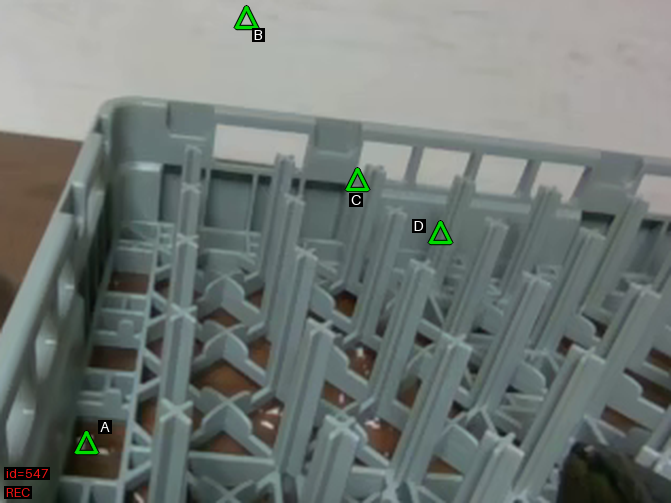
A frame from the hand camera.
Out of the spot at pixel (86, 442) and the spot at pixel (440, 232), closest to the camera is the spot at pixel (86, 442).
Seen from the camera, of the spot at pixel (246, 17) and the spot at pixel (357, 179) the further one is the spot at pixel (246, 17).
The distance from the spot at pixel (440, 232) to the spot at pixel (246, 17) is twenty-four centimetres.
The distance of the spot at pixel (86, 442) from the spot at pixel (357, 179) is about twenty-four centimetres.
